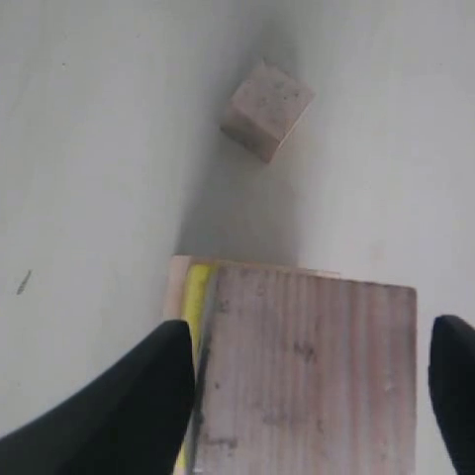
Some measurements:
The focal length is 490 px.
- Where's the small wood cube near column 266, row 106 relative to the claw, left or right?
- Going by the photo, left.
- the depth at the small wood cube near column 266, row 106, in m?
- Estimated at 0.290 meters.
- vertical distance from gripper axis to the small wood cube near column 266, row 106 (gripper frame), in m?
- Target offset 0.035 meters up.
